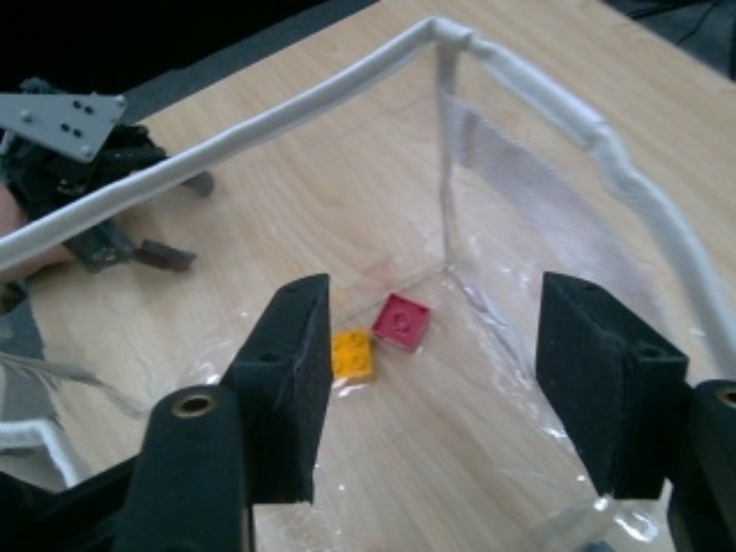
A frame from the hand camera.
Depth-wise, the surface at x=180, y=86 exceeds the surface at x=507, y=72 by 113.0 cm.
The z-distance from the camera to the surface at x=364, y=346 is 32.9 cm.
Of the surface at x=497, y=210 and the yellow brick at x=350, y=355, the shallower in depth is the yellow brick at x=350, y=355.
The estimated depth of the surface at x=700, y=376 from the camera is 30.4 cm.
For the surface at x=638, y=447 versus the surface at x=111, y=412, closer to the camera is the surface at x=638, y=447.
